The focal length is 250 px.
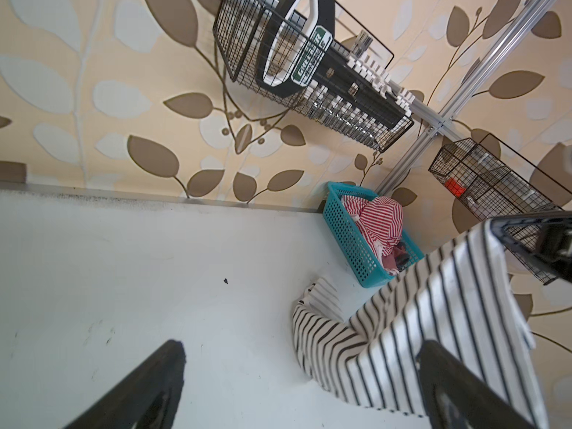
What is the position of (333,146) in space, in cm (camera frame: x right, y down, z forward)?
(14.0, -18.2, 70.3)

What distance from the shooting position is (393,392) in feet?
0.96

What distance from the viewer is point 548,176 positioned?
1.850ft

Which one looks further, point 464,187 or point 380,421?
point 464,187

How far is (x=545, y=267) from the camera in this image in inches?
9.72

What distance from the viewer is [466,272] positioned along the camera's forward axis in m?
0.26

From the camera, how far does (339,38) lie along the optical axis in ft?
1.62

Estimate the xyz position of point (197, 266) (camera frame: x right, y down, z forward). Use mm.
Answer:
(-174, 97, 504)

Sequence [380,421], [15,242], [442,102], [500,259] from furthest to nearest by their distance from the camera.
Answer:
[442,102] → [380,421] → [15,242] → [500,259]

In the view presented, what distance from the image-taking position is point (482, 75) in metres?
0.68

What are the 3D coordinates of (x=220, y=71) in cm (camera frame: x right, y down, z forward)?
(-11.8, -24.6, 46.3)

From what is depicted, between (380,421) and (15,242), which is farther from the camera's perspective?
(380,421)

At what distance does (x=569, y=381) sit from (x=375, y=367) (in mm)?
620

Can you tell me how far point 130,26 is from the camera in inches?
14.97

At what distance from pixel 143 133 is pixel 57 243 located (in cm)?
22.4

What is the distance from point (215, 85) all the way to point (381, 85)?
0.30 metres

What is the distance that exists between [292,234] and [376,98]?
1.307ft

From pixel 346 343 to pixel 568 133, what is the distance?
0.71 metres

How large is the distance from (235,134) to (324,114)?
0.24 m

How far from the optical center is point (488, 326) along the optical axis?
241 millimetres

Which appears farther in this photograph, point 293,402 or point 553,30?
point 553,30

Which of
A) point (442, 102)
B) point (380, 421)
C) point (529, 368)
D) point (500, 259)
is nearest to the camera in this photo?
point (529, 368)

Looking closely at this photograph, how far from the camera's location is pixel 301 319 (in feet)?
1.60
